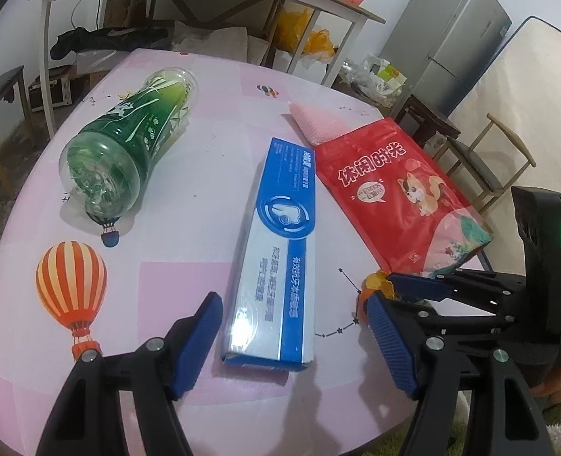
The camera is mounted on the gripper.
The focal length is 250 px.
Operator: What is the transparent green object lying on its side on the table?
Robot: A bottle
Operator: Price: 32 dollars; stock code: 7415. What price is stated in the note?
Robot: 32 dollars
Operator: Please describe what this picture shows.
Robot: A black gripper reaches over a pale pink table with balloon decorations, on which lie a green bottle, a blue and white box and a red packet, with chairs and other household items in the background.
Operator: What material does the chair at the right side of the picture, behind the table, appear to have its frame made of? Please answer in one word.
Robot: Wood
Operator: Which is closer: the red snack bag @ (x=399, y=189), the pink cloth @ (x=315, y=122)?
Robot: red snack bag
